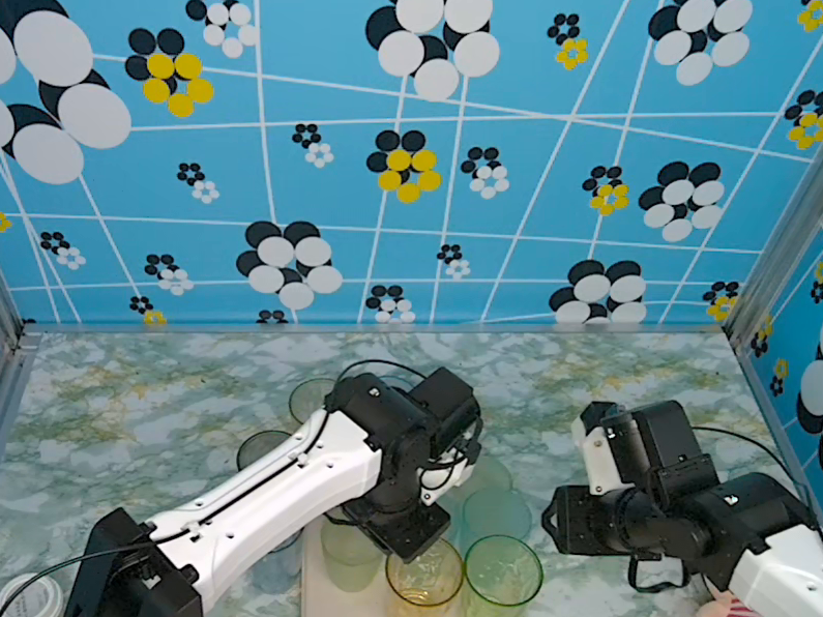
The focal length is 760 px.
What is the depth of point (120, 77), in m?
0.956
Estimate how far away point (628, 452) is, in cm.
63.7
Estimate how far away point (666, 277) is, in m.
1.204
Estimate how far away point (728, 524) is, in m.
0.541
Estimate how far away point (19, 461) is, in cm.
107.3
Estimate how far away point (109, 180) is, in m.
1.069
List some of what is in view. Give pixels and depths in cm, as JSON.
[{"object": "tall green-teal glass", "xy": [501, 510], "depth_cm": 88.3}, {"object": "green glass left column", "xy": [496, 566], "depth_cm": 84.5}]
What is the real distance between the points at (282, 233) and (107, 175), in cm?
26.1
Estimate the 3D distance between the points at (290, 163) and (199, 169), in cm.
12.7
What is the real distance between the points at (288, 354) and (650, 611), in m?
0.625
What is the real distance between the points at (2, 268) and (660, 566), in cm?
104.2
